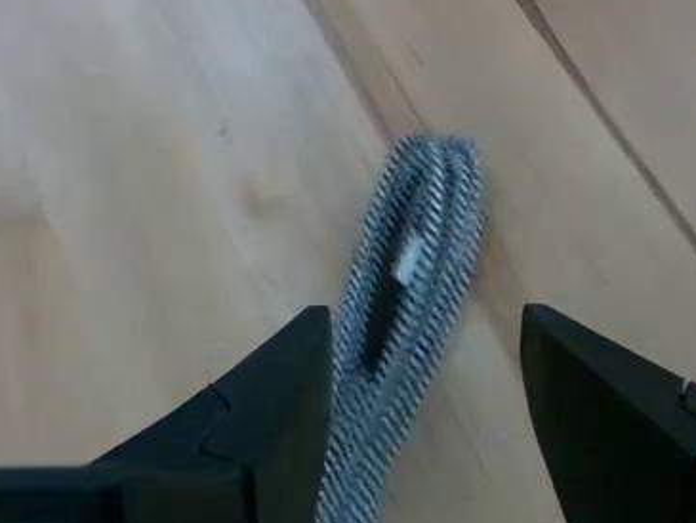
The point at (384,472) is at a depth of 12.4 cm.
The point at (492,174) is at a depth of 13.5 cm.
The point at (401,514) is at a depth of 13.0 cm.
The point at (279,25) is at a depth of 15.8 cm.
